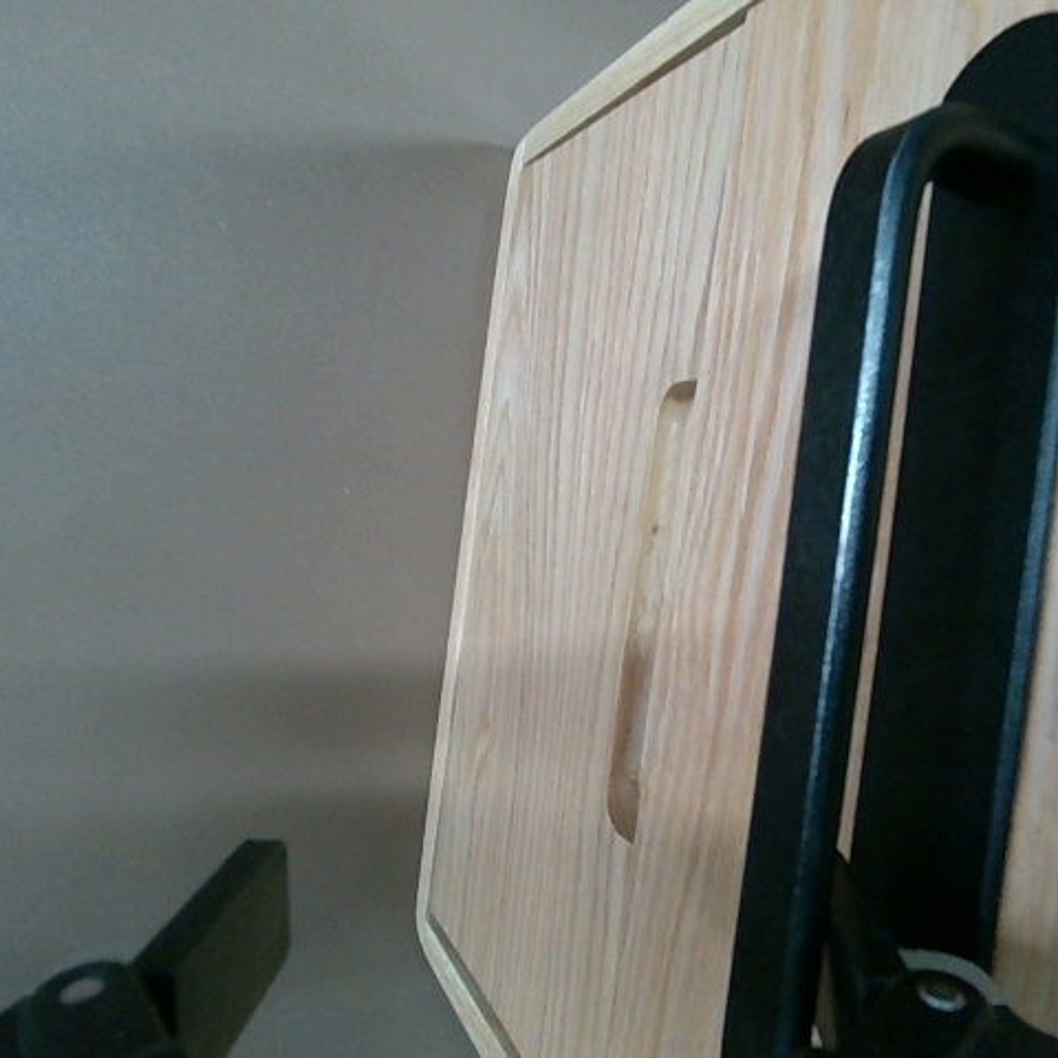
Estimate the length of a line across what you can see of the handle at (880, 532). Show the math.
True size ≈ 3.7 cm
Edge pixels: (790, 521), (1042, 553)
Apparent size = √((1042 − 790)² + (553 − 521)²) = 254 px
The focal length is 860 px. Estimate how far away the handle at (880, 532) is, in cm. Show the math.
Distance from the camera = focal length × true size ÷ apparent size = 860 × 3.7 ÷ 254 = 12.5 cm
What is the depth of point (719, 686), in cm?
19.0
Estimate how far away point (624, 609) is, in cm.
23.4
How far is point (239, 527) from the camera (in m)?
0.314
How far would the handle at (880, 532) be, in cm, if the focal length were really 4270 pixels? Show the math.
Distance from the camera = focal length × true size ÷ apparent size = 4270 × 3.7 ÷ 254 = 62.2 cm
